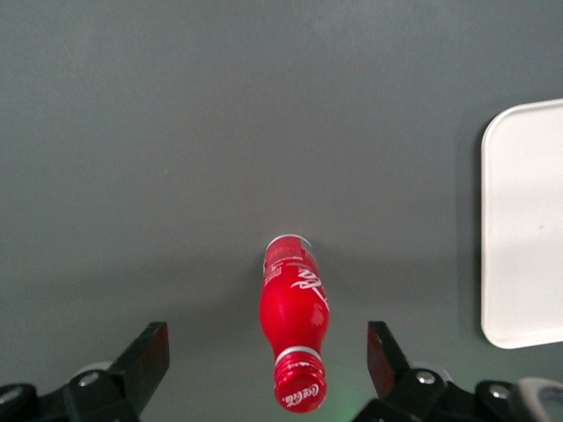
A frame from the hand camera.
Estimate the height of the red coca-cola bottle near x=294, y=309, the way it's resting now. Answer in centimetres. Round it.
18

